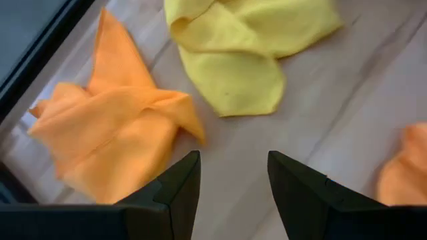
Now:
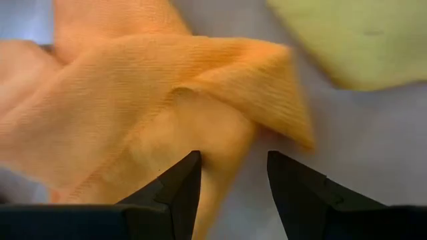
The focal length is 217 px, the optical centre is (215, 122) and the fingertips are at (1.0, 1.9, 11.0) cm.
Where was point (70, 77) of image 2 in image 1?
[94, 101]
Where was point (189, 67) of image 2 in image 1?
[152, 100]
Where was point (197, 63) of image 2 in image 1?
[155, 98]
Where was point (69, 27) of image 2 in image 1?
[97, 80]
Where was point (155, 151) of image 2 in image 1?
[129, 139]
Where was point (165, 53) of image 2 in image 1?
[141, 93]
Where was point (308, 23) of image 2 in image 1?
[204, 88]
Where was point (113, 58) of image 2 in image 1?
[118, 94]
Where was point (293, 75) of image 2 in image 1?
[191, 106]
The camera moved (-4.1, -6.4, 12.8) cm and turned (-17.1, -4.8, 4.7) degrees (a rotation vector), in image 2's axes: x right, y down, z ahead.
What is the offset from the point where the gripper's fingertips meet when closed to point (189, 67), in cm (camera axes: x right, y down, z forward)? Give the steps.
Match in image 1: (152, 100)
Lens distortion: small, but the shift is too small to rely on once the turn is undone
Depth by eye ~ 10.4 cm
Right of the camera = (x - centre x) * depth / focal length = (189 - 215) * 10.4 / 217 = -1.2 cm
Down from the camera = (y - centre y) * depth / focal length = (67 - 122) * 10.4 / 217 = -2.6 cm
Offset = (right, down, depth) - fingertips = (-1.2, -2.6, 10.4) - (1.0, 1.9, 11.0) = (-2.2, -4.5, -0.6) cm
If I closed now, would that point be between the fingertips? no
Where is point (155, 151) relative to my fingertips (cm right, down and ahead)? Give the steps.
Match in image 1: (129, 139)
Lens distortion: small
Corrected for the turn = (129, 139) rotated by (17.1, 4.8, -4.7) degrees = (147, 80)
Shift in y = 80 - 151 = -71 px
Pixels from centre = 80 - 122 = -42 px
Depth = (focal length * move down - pixels from centre * move ahead) / shift = (217 * (-6.4) - (-42) * 12.8) / (-71) = (-1388.8 - (-537.6)) / (-71) = -851.2 / (-71) = 12.0 cm
Right of the camera = (x - centre x) * depth / focal length = (155 - 215) * 12.0 / 217 = -3.3 cm
Down from the camera = (y - centre y) * depth / focal length = (151 - 122) * 12.0 / 217 = 1.6 cm
Offset = (right, down, depth) - fingertips = (-3.3, 1.6, 12.0) - (1.0, 1.9, 11.0) = (-4.3, -0.3, 1.0) cm
If I closed now, would that point be between the fingertips? maybe
